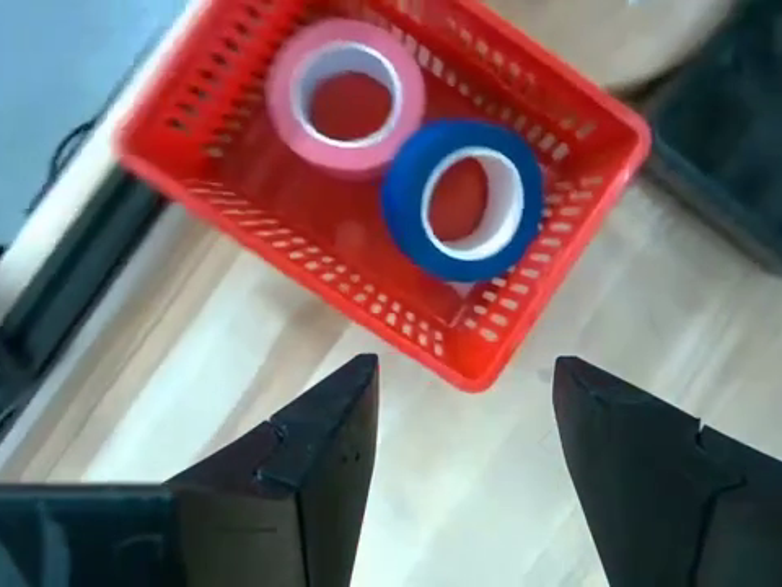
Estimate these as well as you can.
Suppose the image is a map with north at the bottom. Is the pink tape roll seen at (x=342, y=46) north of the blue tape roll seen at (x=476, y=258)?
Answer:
no
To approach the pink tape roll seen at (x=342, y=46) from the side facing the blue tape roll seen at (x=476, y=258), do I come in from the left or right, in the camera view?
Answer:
right
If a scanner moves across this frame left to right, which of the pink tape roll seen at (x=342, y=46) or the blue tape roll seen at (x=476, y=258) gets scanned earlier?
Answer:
the pink tape roll
